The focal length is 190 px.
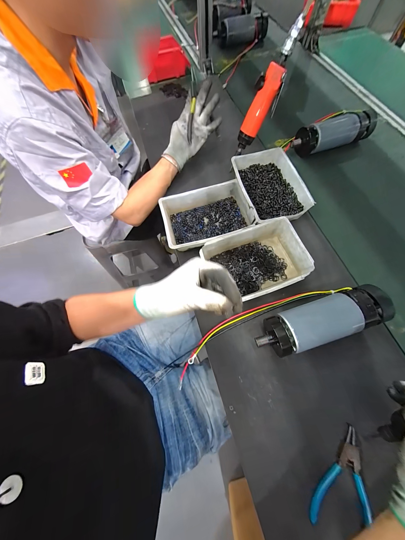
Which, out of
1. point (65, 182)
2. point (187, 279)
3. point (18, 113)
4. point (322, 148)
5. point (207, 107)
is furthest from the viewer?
point (322, 148)

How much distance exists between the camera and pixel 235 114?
0.701m

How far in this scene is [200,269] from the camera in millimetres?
261

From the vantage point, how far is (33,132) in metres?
0.336

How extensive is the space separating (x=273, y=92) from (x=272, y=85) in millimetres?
11

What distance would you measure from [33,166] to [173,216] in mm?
299

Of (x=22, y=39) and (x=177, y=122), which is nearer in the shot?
(x=22, y=39)

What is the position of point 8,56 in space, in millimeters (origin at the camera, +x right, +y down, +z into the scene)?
(-332, -365, 319)

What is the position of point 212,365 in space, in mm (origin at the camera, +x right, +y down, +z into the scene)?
(20, 183, 359)

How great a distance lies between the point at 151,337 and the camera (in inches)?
19.69

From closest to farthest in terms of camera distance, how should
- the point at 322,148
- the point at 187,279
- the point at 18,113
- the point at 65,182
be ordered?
the point at 187,279 → the point at 18,113 → the point at 65,182 → the point at 322,148

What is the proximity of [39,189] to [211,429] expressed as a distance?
777mm

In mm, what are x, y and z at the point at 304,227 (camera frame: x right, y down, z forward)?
(251, -105, 458)

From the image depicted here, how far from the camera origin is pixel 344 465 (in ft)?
0.949

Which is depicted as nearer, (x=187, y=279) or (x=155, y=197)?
(x=187, y=279)

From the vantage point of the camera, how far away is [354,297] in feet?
1.059

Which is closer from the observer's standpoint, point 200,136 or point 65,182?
point 65,182

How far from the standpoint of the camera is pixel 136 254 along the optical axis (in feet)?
4.378

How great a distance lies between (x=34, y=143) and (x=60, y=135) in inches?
1.90

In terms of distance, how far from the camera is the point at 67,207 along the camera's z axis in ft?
1.825

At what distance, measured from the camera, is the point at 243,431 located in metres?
0.321

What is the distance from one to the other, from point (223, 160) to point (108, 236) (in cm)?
47.4

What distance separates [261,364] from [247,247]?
24.6 cm
